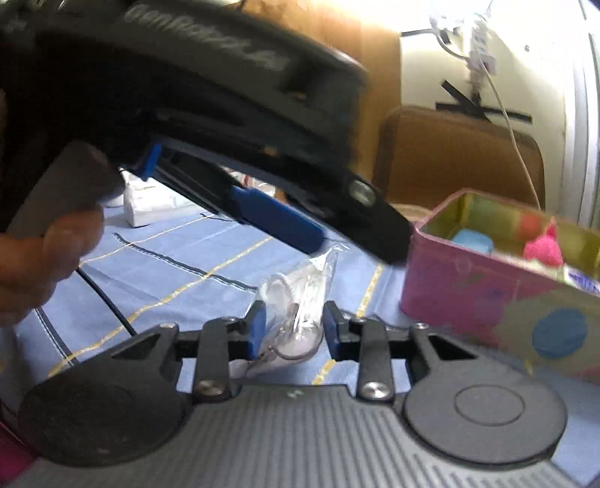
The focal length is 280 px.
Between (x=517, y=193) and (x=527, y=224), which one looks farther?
(x=517, y=193)

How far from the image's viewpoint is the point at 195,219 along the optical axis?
45.0 centimetres

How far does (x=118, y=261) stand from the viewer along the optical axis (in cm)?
28.8

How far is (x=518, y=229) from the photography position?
346 millimetres

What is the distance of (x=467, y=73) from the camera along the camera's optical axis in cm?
39.0

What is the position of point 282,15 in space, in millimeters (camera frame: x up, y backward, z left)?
(531, -502, 23)

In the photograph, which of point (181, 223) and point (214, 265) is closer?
point (214, 265)

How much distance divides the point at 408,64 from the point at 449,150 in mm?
199

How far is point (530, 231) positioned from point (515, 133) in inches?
8.43

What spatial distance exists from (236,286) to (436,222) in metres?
0.21

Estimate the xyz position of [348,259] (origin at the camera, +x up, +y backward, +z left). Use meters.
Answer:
(-0.021, -0.316, -0.063)

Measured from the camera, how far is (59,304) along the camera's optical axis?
0.622ft

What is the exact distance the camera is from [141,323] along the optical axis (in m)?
0.19

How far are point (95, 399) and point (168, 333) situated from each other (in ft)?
0.13

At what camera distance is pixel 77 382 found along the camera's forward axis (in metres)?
0.05

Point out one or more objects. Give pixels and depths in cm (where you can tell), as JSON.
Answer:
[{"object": "clear plastic bag", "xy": [300, 300]}, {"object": "white packet", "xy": [150, 203], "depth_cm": 40.5}, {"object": "black cable", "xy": [109, 300]}]

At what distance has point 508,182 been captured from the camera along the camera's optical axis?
39.6 centimetres

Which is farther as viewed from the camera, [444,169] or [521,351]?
[444,169]
